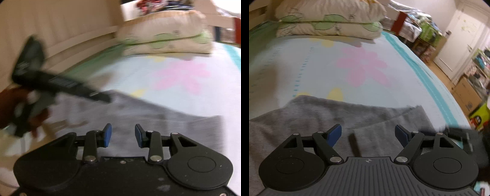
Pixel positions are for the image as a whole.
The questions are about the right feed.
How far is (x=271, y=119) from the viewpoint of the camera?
0.167 m

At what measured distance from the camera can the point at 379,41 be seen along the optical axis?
2.300 ft

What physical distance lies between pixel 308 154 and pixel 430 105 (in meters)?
0.446

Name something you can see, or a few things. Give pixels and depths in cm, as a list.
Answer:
- bed [312, 63]: 32.4 cm
- grey pants [342, 120]: 23.2 cm
- stacked pillows [327, 22]: 44.9 cm

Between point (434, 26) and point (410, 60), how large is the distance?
5.088 ft

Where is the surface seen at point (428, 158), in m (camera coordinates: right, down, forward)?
(0.039, 0.036, 0.057)

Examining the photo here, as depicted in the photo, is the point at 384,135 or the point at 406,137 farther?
the point at 384,135

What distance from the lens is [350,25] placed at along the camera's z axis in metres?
0.500

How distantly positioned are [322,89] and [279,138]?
0.535 feet

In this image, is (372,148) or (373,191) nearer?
(373,191)

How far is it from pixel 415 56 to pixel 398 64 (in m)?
0.363

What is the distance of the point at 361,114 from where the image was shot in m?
0.263

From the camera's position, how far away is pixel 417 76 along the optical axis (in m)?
0.522

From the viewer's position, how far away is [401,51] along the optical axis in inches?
27.73

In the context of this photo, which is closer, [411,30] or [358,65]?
[358,65]

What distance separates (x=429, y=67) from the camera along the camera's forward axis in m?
1.924

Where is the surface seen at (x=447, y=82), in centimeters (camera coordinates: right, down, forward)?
(166.2, -41.0, 187.5)

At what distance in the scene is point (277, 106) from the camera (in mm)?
191
